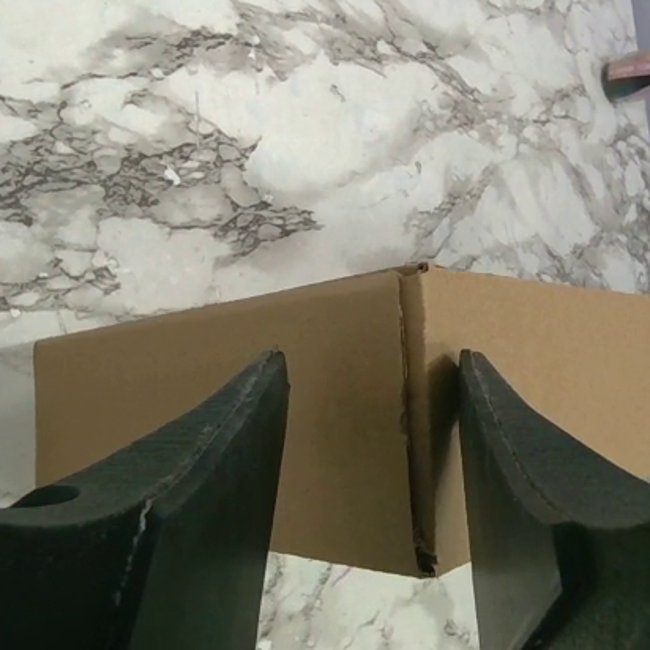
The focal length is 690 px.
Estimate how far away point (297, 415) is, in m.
0.162
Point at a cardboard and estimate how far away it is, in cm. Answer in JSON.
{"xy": [619, 362], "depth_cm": 22.1}
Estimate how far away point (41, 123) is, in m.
0.266
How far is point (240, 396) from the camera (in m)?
0.114
